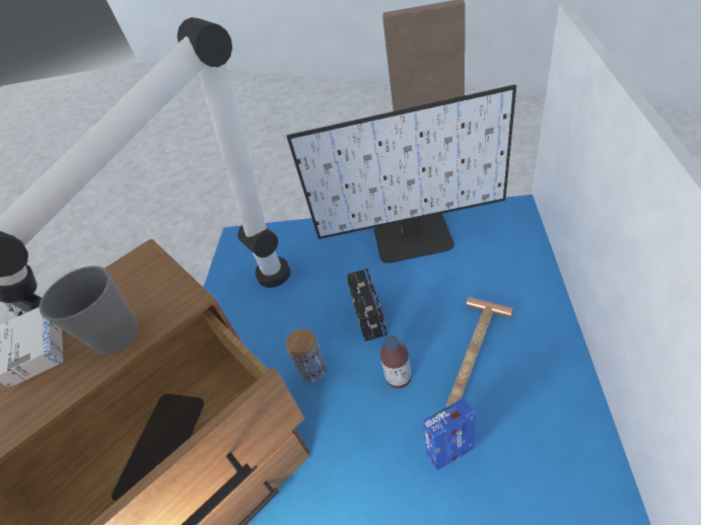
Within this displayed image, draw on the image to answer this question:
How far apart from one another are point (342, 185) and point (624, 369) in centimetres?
76.5

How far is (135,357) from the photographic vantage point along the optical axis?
0.559m

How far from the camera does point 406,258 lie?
132.5 cm

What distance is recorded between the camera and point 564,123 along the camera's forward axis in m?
1.082

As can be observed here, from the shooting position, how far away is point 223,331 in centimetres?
60.4

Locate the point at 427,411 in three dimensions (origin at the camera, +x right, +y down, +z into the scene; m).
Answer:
(0.171, 0.332, 0.999)

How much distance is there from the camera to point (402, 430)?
0.980 meters

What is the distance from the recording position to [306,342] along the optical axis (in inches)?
40.32

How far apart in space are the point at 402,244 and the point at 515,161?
169.4cm

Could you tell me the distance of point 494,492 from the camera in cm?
86.5

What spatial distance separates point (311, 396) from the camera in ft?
3.524

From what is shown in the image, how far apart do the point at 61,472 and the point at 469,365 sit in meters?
0.789

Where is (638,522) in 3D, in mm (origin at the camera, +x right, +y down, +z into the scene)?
(509, 460, 792)

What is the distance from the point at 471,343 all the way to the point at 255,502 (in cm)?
58.5

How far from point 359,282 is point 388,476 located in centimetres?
46.6

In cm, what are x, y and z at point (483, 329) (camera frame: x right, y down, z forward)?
(32.0, 16.3, 109.3)

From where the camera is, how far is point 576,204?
1.041 m
